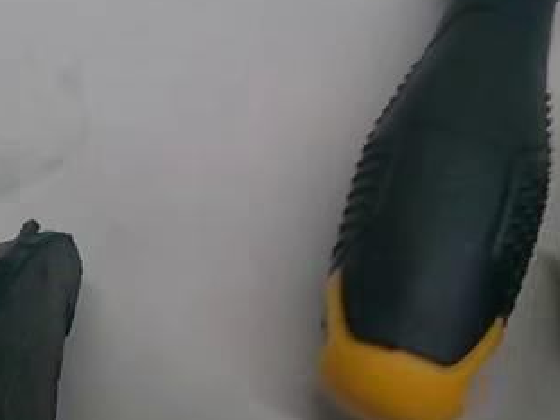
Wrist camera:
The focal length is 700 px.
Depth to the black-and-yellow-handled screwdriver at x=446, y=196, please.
3.5 in
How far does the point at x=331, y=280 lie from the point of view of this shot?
3.6 in
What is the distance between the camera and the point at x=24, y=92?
4.7 in
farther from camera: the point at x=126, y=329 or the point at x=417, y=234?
the point at x=126, y=329
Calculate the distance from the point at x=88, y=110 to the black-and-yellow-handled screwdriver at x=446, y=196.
2.5 in
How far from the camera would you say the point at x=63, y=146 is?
4.6 in
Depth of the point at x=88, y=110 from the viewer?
4.7 in
